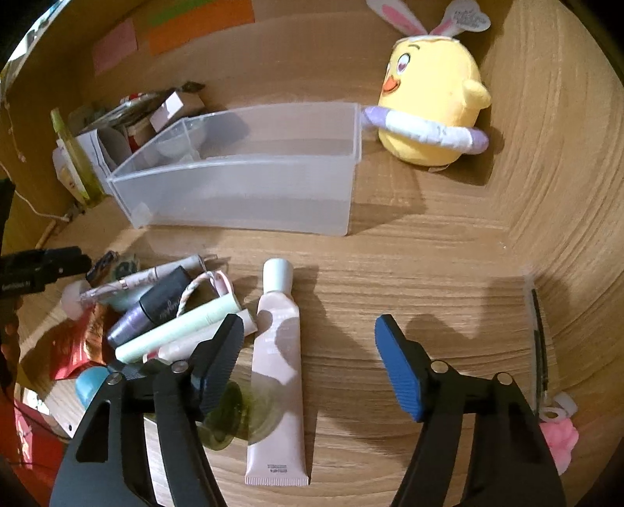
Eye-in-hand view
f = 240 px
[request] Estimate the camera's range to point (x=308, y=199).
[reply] 17.8 cm.
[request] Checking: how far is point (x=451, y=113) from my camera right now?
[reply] 17.7 cm.
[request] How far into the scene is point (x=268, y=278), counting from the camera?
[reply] 15.9 cm.
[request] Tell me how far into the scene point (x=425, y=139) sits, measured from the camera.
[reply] 18.6 cm.
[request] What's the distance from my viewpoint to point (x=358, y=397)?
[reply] 12.0 cm.
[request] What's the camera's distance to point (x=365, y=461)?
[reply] 9.4 cm.
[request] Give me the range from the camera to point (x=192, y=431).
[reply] 4.6 cm.
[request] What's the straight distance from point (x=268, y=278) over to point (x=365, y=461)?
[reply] 13.0 cm.
